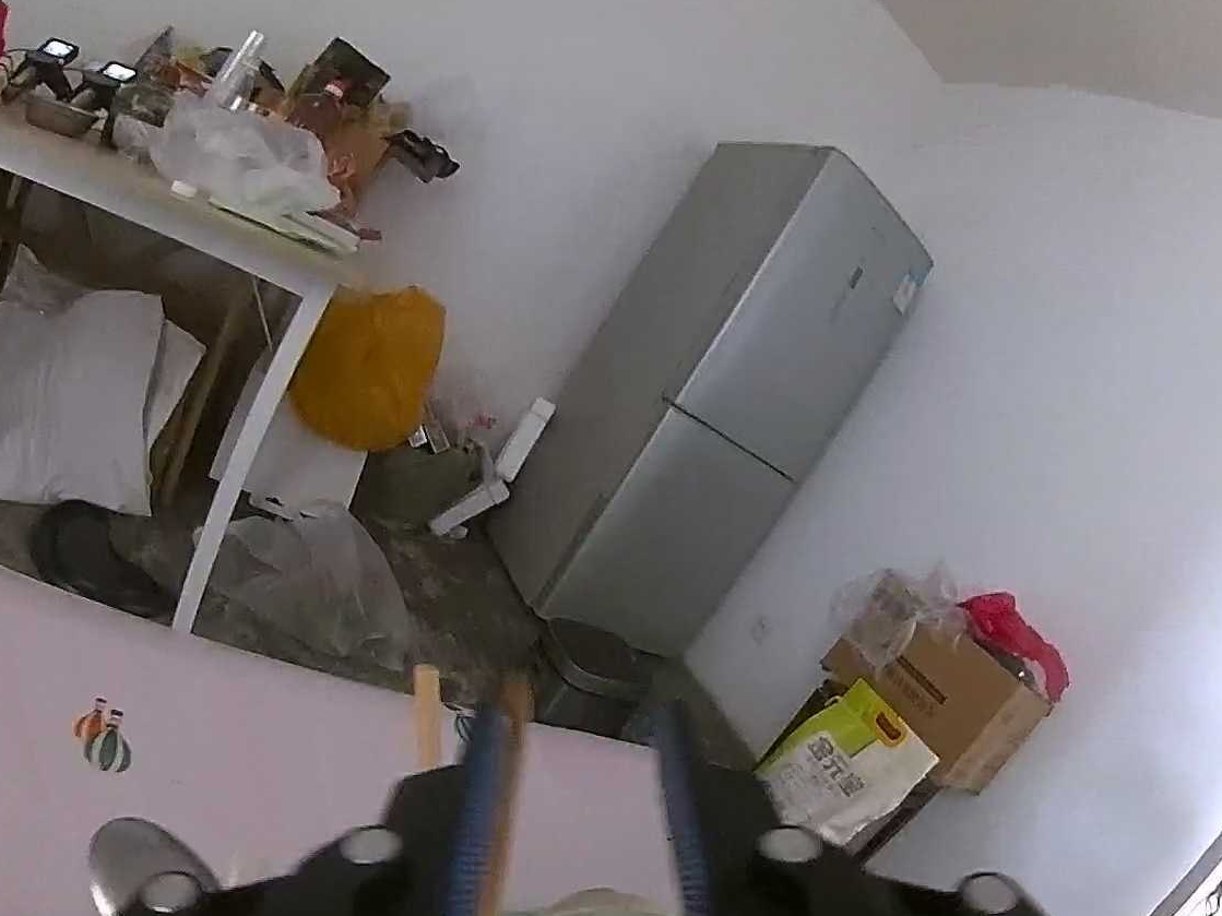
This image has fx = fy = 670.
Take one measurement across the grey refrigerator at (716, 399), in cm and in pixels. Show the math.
True size: about 82.1 cm
Opposite edges: (601, 324), (813, 463)
Size in pixels = sqrt((813 - 601)^2 + (463 - 324)^2) = 254 px
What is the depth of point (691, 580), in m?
2.13
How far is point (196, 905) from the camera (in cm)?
6.2
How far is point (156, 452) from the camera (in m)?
1.26
